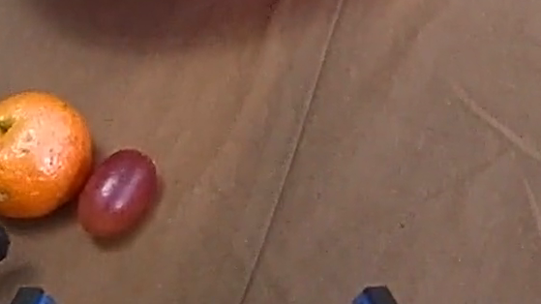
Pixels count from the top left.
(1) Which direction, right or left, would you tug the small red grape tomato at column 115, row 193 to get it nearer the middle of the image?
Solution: right
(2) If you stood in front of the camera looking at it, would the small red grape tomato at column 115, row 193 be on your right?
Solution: yes
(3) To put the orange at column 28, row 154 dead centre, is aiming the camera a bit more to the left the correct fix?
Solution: yes
